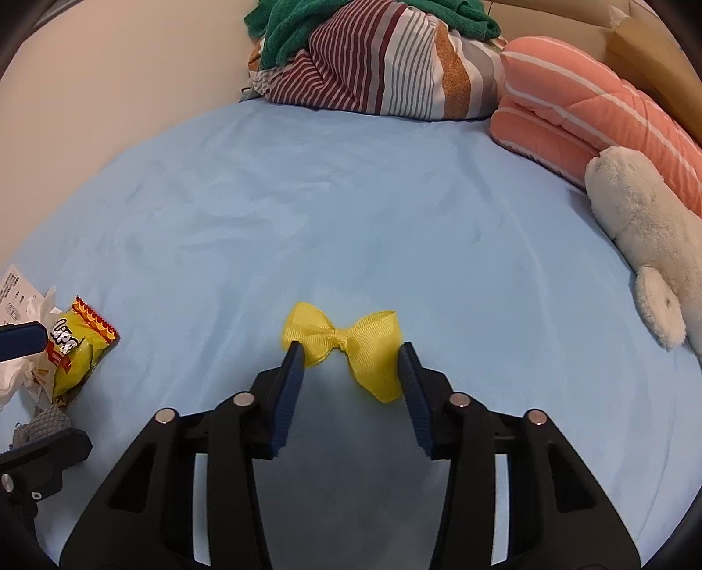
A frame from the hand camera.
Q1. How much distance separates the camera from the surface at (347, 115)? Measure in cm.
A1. Around 39.0 centimeters.

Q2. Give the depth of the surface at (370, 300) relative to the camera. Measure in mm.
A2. Around 147 millimeters.

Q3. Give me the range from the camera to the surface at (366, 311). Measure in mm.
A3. Around 142 millimeters.

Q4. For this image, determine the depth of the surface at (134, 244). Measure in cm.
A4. Around 18.8 centimeters.

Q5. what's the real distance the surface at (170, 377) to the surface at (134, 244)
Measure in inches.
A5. Around 6.0 inches.

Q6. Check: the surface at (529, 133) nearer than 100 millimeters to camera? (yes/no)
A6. No.

